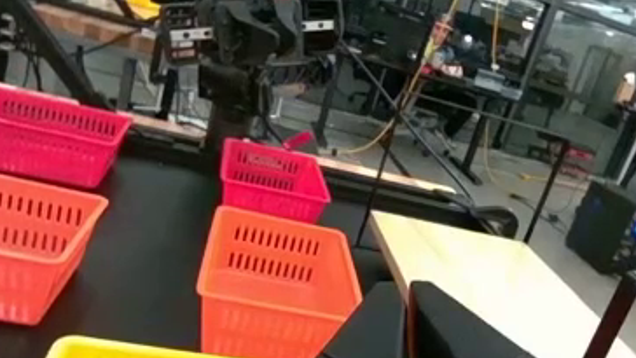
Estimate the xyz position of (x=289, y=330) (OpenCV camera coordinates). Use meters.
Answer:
(-0.019, 0.105, 0.387)

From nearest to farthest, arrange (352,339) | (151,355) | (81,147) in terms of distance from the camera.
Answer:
(352,339) → (151,355) → (81,147)

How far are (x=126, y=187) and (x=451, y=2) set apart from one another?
10.136ft

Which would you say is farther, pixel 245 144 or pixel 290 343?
pixel 245 144

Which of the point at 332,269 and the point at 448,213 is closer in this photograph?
the point at 332,269

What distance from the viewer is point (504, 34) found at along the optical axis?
345.9 cm

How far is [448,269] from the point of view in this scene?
56.7 cm

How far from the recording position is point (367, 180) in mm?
846

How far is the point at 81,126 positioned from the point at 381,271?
401 mm

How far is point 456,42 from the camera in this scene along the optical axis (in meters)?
3.451

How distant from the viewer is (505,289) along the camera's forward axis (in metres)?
0.559

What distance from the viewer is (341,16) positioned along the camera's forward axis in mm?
622

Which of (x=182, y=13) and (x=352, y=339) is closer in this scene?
(x=352, y=339)

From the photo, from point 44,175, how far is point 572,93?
361.6 cm

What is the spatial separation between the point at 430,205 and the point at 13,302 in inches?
23.80

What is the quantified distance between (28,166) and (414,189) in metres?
0.516

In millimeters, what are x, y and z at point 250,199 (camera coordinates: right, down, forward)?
(-71, 24, 627)

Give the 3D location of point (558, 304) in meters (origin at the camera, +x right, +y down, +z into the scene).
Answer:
(0.246, 0.129, 0.556)

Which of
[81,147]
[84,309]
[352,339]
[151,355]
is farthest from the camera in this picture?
[81,147]

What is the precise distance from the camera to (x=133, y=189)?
0.667 meters

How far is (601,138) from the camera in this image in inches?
146.32

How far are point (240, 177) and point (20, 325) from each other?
331 millimetres

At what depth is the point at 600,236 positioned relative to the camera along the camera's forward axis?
3060 millimetres
